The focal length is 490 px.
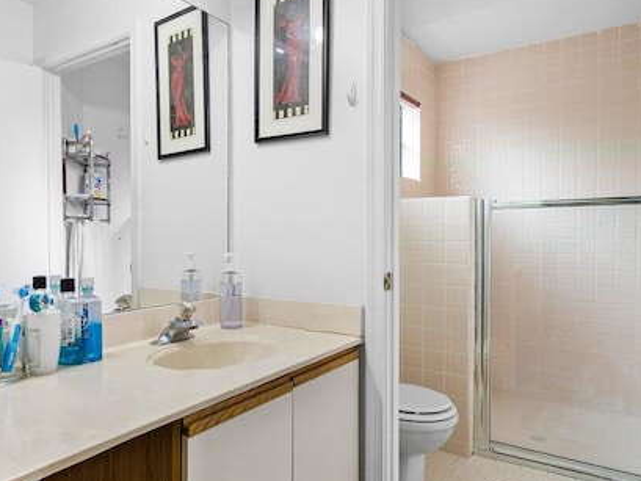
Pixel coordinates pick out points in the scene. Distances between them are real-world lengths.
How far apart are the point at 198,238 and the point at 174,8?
33.1 inches

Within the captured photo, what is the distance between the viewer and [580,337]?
292cm

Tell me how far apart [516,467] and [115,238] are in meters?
2.26

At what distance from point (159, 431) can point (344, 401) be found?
27.9 inches

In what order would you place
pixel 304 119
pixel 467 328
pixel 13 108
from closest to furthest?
1. pixel 13 108
2. pixel 304 119
3. pixel 467 328

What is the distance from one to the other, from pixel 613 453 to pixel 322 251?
2032 mm

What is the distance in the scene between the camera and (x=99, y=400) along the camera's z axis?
38.5 inches

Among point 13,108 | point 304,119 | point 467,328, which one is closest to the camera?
point 13,108

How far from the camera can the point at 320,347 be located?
146 cm

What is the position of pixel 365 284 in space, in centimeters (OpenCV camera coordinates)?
(14, 14, 160)

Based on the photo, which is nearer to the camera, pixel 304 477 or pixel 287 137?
pixel 304 477

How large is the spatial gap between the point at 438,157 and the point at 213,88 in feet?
6.62

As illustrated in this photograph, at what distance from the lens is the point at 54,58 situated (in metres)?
1.30

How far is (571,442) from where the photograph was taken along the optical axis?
2737 mm

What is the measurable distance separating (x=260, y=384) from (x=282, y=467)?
0.24 m

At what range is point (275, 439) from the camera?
1191 millimetres

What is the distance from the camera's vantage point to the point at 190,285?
67.8 inches

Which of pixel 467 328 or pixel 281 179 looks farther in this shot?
pixel 467 328

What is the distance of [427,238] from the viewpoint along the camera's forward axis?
2.78m

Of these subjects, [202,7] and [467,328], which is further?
[467,328]

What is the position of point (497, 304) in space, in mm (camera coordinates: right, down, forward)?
(1049, 385, 3044)

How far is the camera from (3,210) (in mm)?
1195

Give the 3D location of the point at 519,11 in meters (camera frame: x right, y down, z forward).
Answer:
(1.06, -1.23, 2.72)
